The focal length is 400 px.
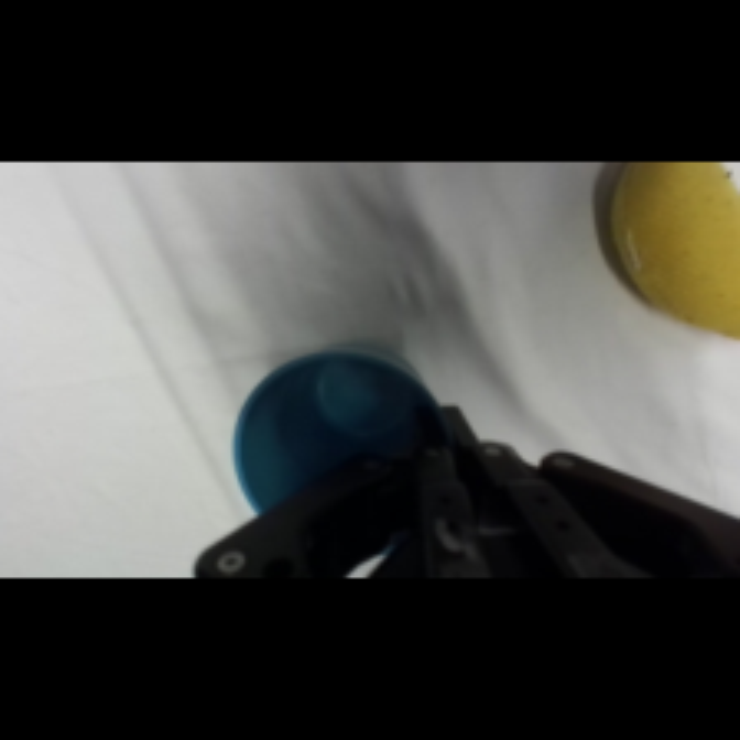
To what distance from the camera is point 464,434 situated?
12.9 centimetres

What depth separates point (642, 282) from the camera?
0.19 meters

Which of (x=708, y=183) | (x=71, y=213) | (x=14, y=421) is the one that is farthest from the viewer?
(x=14, y=421)

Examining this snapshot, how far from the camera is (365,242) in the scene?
211 mm

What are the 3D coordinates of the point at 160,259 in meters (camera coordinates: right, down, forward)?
(-0.113, -0.062, 0.214)

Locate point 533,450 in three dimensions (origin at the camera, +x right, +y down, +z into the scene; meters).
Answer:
(0.099, 0.047, 0.245)

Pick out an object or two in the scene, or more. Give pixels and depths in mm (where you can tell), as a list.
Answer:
- yellow banana (675,249): 177 mm
- blue cup (318,434)

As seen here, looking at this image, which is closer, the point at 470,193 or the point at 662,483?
the point at 470,193

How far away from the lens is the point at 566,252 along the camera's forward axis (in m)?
0.21

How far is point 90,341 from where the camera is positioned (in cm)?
22.7

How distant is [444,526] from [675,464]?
242 millimetres

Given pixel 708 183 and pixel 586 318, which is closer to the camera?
pixel 708 183

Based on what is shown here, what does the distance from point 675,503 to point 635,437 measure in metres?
0.17

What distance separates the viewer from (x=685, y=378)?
232mm

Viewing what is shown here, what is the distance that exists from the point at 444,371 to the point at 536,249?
8.1 cm

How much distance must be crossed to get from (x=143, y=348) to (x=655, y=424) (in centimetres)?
30.4

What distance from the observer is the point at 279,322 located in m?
0.22

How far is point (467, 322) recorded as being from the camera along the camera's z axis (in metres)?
0.22
